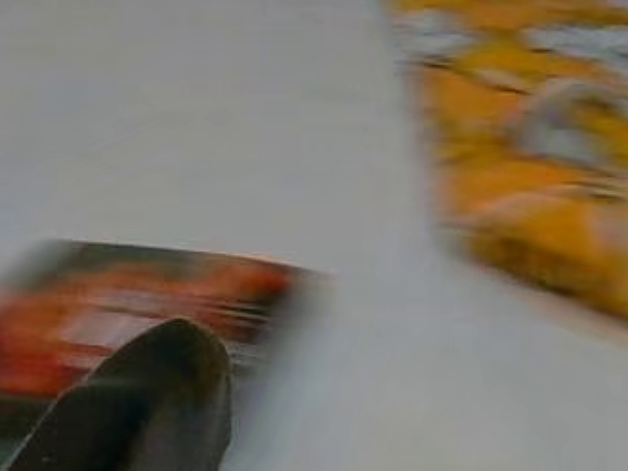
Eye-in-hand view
What's the distance from my viewpoint to the book seen at (44, 357) in inches?
Answer: 12.8 inches
What's the z-distance of the spot at (119, 285) from the camera in inches?
Answer: 14.6 inches
How far off is the spot at (165, 199) from whoever took this picture in inches?
Answer: 19.0 inches
Please estimate how far the spot at (266, 468) lies from the book seen at (44, 357). (in inches)
Answer: 4.1 inches
